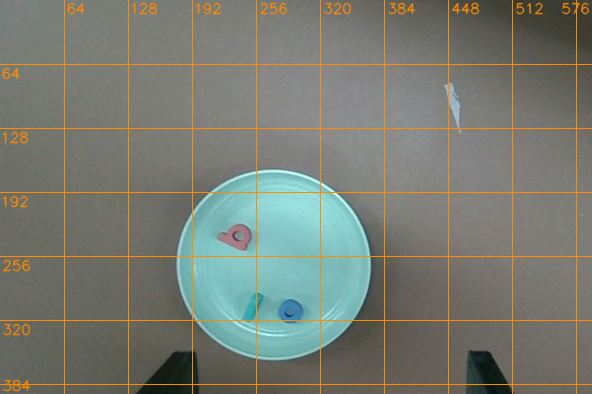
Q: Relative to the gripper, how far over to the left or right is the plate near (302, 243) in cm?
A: Compared with the fingertips, the plate near (302, 243) sits off to the side by 5.5 cm to the left.
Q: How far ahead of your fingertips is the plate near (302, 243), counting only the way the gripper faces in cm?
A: Counting only the direction the gripper points, the plate near (302, 243) is ahead of the jaw tips by 32.3 cm.
